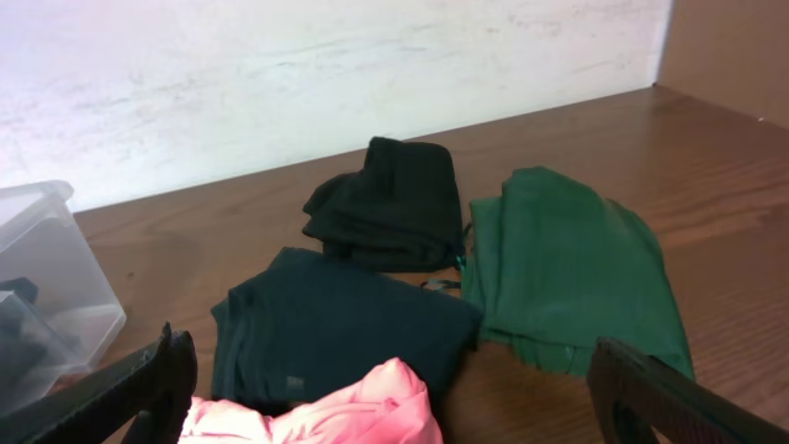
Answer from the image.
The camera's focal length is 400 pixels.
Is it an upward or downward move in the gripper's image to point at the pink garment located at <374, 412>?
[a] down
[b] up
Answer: a
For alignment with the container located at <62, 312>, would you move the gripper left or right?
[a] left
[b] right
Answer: a
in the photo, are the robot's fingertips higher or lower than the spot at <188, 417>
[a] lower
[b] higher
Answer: b
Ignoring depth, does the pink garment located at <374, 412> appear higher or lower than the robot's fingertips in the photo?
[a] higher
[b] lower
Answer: b
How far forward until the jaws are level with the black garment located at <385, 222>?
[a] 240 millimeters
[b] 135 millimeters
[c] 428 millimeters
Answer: a
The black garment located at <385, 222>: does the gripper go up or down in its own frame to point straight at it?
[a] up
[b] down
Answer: b
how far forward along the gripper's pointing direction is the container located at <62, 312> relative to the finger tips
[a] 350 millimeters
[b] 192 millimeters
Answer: b
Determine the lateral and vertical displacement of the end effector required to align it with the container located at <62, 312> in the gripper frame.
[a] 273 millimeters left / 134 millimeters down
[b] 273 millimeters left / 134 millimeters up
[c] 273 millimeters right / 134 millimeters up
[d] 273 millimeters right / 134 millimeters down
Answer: a
